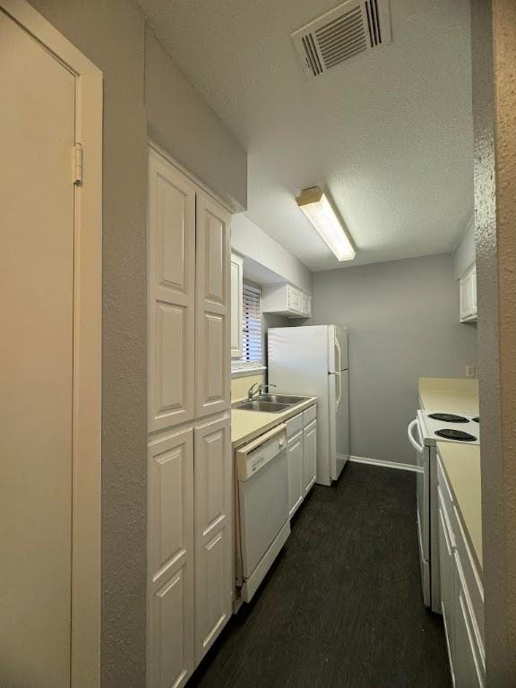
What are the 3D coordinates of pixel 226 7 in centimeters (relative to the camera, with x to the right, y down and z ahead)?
(-10, -108, 90)

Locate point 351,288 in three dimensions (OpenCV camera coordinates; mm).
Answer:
(1280, -753, 3814)

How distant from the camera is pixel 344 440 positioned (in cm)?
342

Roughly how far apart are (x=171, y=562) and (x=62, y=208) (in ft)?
4.08

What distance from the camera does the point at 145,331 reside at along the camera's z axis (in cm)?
93

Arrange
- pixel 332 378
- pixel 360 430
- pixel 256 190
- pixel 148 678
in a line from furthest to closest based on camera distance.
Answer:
1. pixel 360 430
2. pixel 332 378
3. pixel 256 190
4. pixel 148 678

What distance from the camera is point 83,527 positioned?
72cm

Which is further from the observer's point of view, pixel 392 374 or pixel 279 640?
pixel 392 374

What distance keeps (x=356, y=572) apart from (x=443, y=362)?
249 centimetres

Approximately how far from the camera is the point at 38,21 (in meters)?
0.63

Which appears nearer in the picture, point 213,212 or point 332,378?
point 213,212

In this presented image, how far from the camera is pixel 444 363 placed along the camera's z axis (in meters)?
3.29

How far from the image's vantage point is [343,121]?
53.8 inches

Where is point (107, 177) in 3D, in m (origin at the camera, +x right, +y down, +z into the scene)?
(-0.43, -0.47, 0.80)

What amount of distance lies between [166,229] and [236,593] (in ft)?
6.24

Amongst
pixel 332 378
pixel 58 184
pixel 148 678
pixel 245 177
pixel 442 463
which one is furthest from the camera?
pixel 332 378

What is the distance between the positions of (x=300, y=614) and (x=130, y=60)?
2.56 metres

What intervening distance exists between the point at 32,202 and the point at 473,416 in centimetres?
288

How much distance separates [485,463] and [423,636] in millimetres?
1496

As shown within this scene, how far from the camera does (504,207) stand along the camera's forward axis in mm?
511

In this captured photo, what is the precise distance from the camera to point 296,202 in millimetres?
2045

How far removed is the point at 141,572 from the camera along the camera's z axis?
90cm

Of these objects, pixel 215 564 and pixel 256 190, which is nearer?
pixel 215 564
